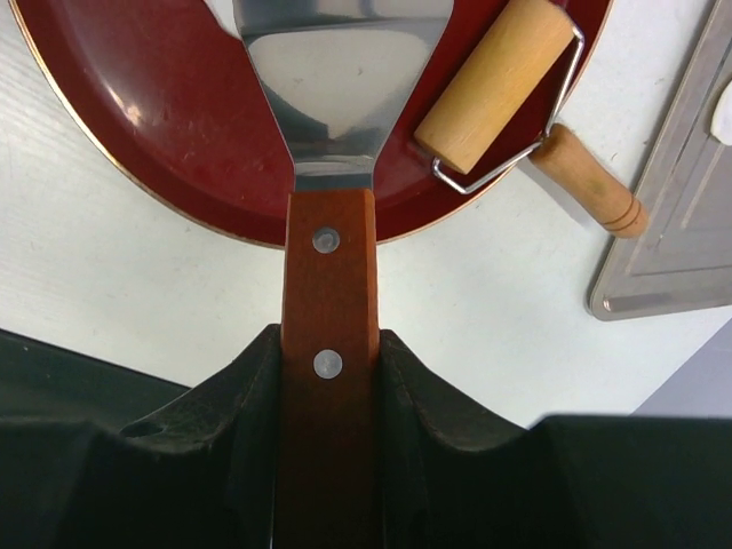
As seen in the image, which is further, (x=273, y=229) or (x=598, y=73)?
(x=598, y=73)

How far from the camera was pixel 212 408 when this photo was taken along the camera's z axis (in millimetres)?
82

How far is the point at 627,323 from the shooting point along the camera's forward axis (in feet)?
1.670

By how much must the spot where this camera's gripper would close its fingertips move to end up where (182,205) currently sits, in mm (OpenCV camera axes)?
(-87, -55, 111)

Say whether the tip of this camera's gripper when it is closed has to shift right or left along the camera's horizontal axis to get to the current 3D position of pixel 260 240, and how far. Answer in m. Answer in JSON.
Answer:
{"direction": "left", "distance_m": 0.050}

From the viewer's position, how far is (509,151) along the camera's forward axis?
309 mm

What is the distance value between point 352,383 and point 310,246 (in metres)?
0.037

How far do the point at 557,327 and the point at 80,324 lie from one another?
39.5 cm

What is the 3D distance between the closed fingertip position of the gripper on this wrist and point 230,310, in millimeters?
196

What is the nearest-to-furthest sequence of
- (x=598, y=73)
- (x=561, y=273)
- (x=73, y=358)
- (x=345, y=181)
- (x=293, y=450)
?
(x=293, y=450), (x=345, y=181), (x=73, y=358), (x=598, y=73), (x=561, y=273)

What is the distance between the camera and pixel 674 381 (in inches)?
24.08

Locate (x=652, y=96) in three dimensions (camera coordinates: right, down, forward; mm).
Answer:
(208, -129, 369)

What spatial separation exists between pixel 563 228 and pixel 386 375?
0.340 m

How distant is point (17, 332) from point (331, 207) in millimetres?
252

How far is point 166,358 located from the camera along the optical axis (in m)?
0.329

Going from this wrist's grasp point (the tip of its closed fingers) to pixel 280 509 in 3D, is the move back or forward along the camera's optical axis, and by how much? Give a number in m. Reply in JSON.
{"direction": "back", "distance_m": 0.042}

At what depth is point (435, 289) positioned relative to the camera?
1.275ft

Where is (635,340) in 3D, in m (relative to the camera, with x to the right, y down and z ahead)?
(0.280, 0.068, 0.530)

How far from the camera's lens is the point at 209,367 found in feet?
1.138

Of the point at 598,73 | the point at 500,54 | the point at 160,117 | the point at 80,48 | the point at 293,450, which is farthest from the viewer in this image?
the point at 598,73

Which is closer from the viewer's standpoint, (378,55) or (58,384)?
(378,55)

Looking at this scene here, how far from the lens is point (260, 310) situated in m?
0.337

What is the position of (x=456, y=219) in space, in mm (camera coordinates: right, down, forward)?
(64, -40, 360)

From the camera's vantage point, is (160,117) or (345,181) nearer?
(345,181)

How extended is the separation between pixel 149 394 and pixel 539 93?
31.9cm

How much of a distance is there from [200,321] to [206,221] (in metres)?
0.085

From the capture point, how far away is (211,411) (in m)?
0.081
